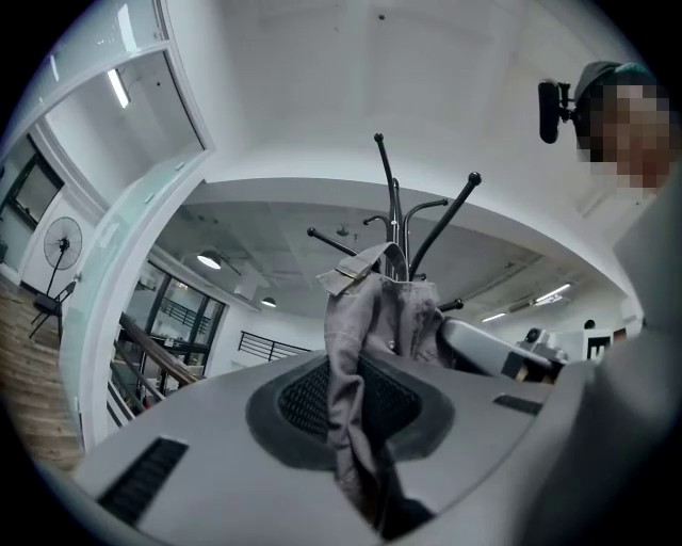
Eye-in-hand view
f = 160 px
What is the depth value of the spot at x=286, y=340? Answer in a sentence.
In camera coordinates, the spot at x=286, y=340 has a depth of 546.9 cm.
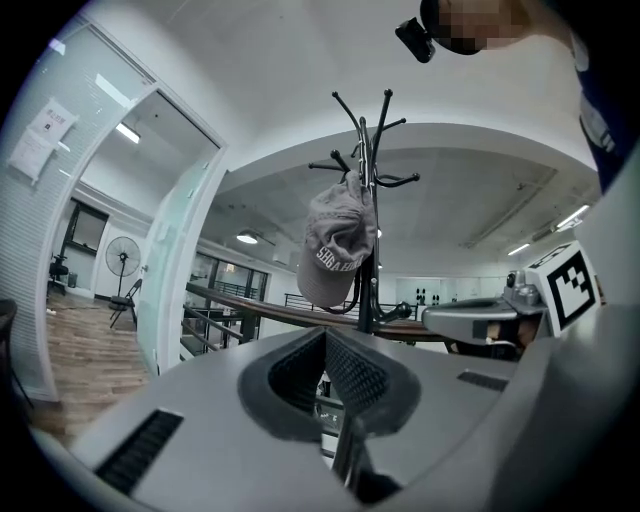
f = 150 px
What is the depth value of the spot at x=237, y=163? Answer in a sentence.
In camera coordinates, the spot at x=237, y=163 has a depth of 131.5 cm.
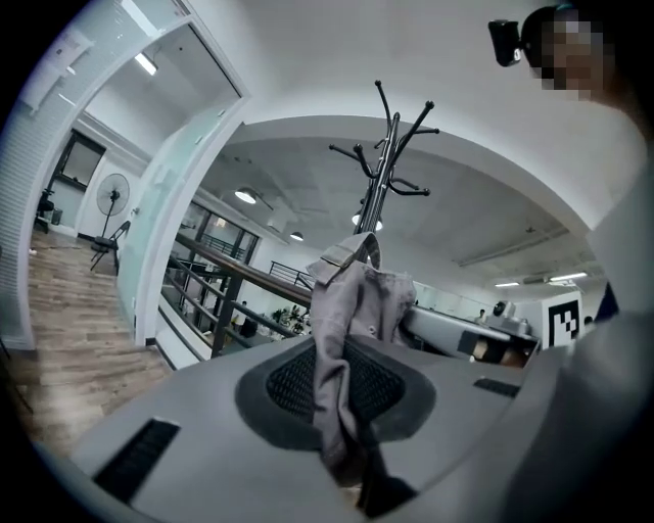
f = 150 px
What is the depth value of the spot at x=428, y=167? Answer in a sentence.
In camera coordinates, the spot at x=428, y=167 has a depth of 215.0 cm.
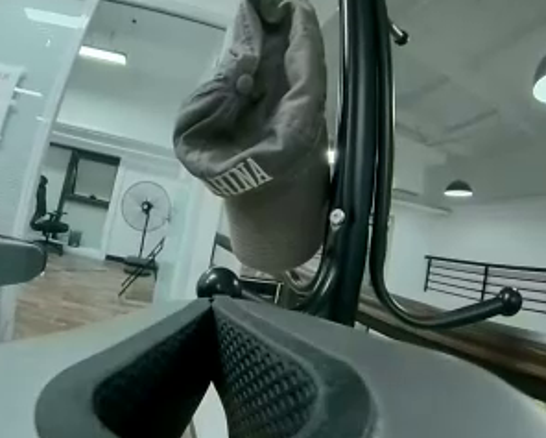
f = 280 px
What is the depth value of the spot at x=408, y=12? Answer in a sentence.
In camera coordinates, the spot at x=408, y=12 has a depth of 215.8 cm.
